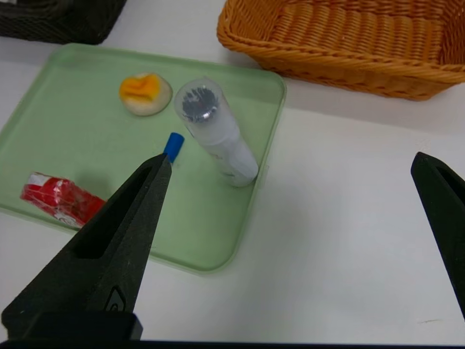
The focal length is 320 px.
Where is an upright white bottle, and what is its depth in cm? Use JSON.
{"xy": [217, 131], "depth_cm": 25.3}
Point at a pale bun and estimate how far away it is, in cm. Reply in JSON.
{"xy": [145, 93], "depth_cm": 40.3}
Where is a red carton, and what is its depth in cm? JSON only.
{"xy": [60, 198], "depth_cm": 29.6}
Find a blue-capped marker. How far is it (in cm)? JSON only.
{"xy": [174, 146], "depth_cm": 39.1}
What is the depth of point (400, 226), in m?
0.332
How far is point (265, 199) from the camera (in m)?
0.363
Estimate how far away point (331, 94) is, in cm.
40.7
